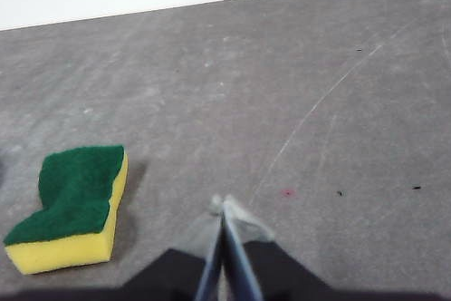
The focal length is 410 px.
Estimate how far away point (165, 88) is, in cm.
49.0
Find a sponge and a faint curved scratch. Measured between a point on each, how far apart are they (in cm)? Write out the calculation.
Sponge: pixel (82, 179), depth: about 30.4 cm
Faint curved scratch: pixel (380, 45), depth: about 48.9 cm
Difference in the image plane: about 32.3 cm
Depth difference = 48.9 - 30.4 = 18.5 cm
Straight-line distance = sqrt(difference in the image plane^2 + depth difference^2) = sqrt(32.3^2 + 18.5^2) = 37.2 cm
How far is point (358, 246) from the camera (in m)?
0.258
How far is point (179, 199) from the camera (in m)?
0.322
